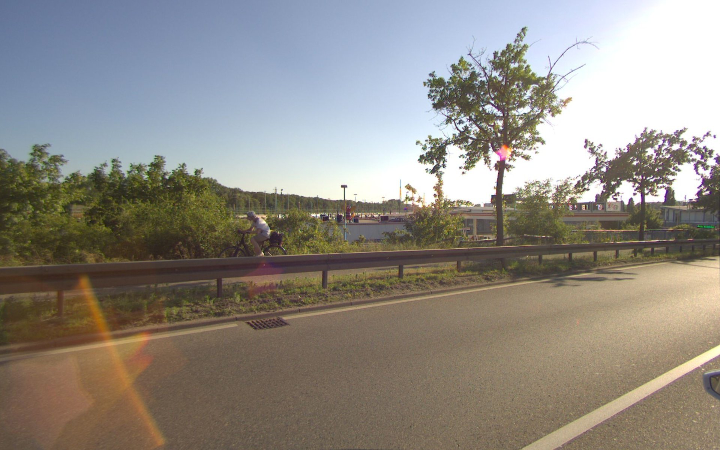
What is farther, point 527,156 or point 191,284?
point 527,156

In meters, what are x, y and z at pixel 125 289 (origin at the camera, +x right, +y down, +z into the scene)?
(-4.16, 1.04, 6.47)

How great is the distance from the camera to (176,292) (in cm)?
646

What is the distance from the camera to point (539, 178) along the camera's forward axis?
20.3 meters

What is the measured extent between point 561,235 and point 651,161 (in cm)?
529

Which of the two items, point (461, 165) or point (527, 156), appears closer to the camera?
point (527, 156)

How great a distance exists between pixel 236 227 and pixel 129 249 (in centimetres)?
259

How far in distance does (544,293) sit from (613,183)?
13.6 metres

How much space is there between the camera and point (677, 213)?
6797 centimetres

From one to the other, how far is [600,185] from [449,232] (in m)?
8.47

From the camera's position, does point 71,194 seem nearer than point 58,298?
No

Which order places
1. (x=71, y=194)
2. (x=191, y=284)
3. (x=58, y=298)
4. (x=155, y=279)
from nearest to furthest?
(x=155, y=279), (x=58, y=298), (x=191, y=284), (x=71, y=194)

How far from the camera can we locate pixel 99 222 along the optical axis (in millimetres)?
9861

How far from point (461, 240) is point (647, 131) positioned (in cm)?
1161

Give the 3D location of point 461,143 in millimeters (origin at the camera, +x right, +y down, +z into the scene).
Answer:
(3135, -2548, 11675)

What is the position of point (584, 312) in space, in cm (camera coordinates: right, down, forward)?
(374, 137, 623)

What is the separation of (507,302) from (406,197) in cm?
1051

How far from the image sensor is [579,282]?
9417mm

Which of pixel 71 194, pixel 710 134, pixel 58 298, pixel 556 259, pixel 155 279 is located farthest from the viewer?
pixel 710 134

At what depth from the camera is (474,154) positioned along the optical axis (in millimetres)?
12340

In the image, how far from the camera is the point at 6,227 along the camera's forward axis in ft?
30.0

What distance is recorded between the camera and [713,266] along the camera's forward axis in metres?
13.5

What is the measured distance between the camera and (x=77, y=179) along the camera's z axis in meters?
9.81
